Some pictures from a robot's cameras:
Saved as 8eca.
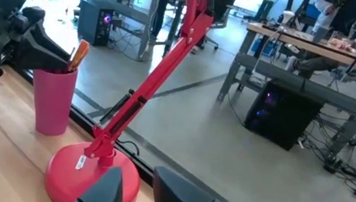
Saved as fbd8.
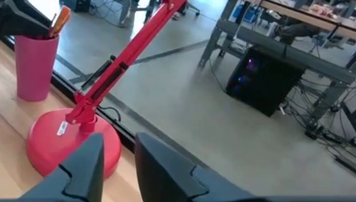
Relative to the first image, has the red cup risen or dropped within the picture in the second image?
Risen
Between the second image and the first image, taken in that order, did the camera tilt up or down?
Up
